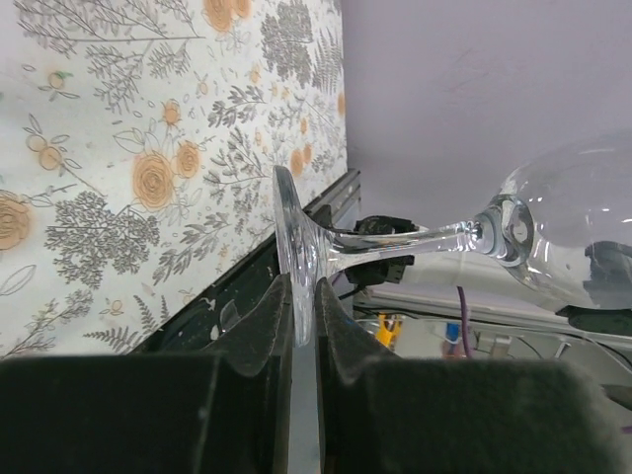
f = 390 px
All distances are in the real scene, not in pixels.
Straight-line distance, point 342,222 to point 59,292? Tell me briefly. Looks like 21.4 in.
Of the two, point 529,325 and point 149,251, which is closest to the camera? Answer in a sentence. Point 149,251 is nearer the lens.
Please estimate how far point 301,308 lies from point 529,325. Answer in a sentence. They're about 30.7 in apart.
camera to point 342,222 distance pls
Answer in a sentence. It's about 28.3 in away.
